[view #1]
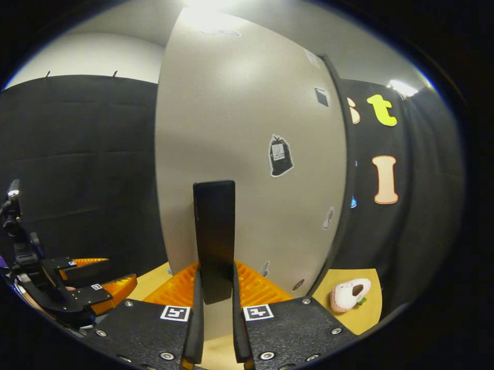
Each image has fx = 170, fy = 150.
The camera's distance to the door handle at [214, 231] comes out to 11 centimeters.
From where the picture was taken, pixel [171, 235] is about 12 centimeters away.
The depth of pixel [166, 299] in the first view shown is 6 centimeters.
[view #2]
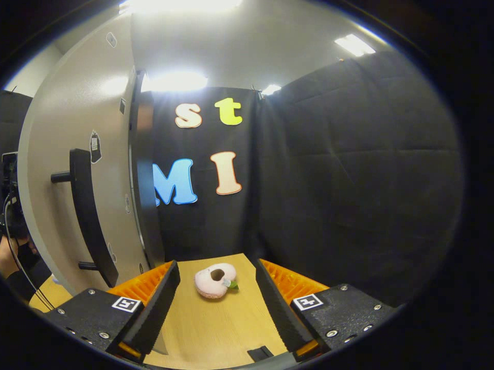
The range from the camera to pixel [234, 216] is 97 centimeters.
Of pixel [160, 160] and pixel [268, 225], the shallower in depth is pixel [160, 160].
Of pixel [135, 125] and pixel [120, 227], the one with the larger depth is pixel [135, 125].
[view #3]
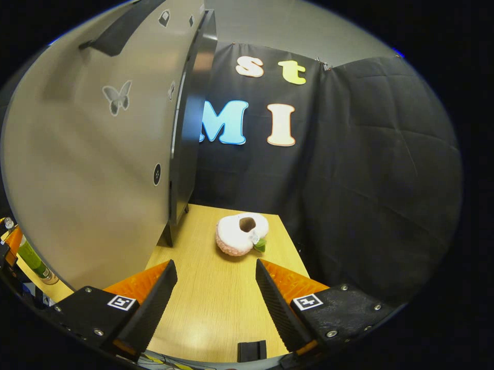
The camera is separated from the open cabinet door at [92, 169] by 8 centimeters.
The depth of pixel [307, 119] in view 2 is 78 centimeters.
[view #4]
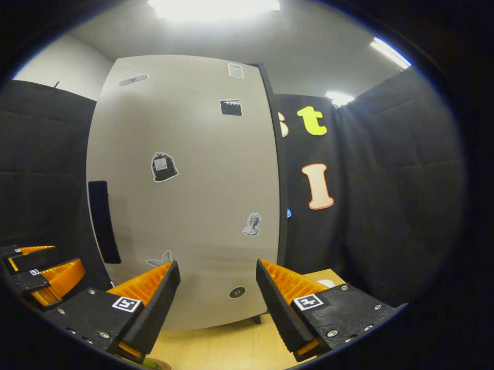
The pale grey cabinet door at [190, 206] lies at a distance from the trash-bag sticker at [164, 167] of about 8 centimeters.
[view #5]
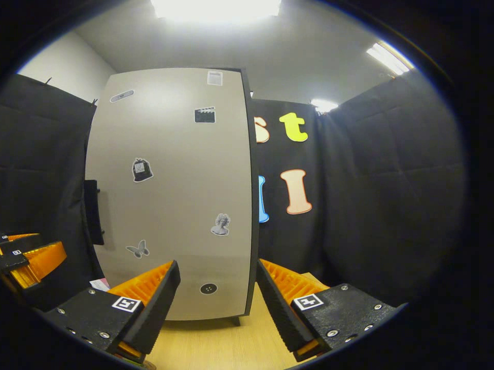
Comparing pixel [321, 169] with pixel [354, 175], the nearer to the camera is pixel [354, 175].
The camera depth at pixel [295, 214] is 91 centimeters.
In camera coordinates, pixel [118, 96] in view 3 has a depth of 9 centimeters.
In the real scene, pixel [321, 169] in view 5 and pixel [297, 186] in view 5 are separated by 23 centimeters, point to point.
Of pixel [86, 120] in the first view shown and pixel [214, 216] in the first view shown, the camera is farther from pixel [86, 120] in the first view shown.
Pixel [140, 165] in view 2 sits 37 centimeters from the camera.
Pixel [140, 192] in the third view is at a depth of 20 centimeters.
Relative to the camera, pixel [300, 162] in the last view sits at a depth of 100 centimeters.
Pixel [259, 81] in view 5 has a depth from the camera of 123 centimeters.
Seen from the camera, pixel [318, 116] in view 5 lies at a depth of 112 centimeters.
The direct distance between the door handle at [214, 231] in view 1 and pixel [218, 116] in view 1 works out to 11 centimeters.
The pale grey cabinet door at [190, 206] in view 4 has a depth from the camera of 23 centimeters.
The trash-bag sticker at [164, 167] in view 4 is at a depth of 21 centimeters.
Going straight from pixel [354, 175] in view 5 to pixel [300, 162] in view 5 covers 36 centimeters.
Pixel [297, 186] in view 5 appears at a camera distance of 95 centimeters.
